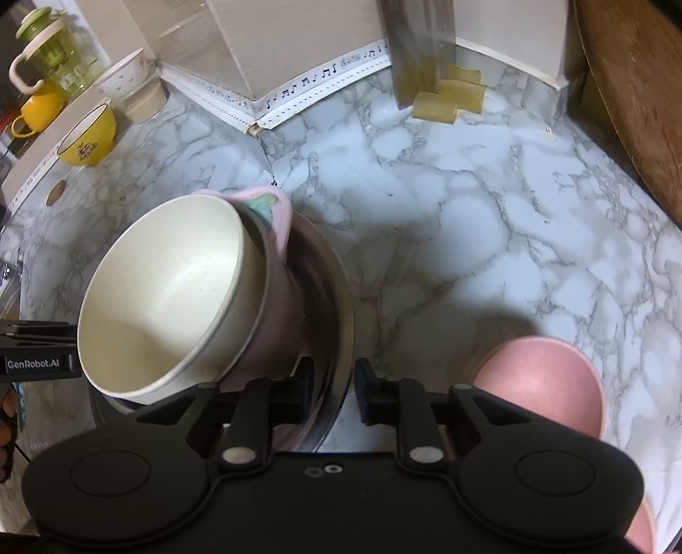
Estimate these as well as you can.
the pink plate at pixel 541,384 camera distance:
121 mm
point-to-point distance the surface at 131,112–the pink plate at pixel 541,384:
660 mm
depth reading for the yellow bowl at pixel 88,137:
361 mm
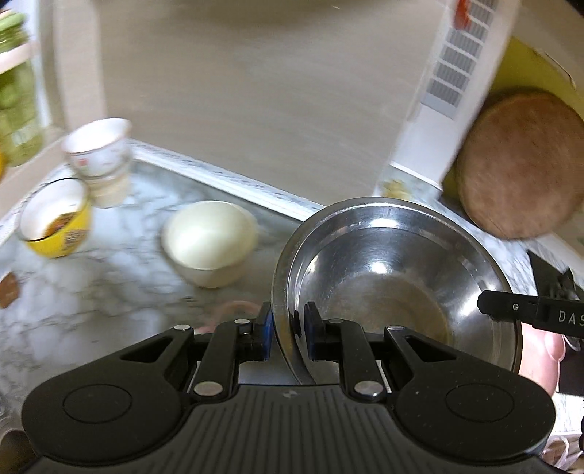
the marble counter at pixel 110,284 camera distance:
304 mm
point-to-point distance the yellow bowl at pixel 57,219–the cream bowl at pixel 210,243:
274 mm
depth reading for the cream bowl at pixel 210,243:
379 mm
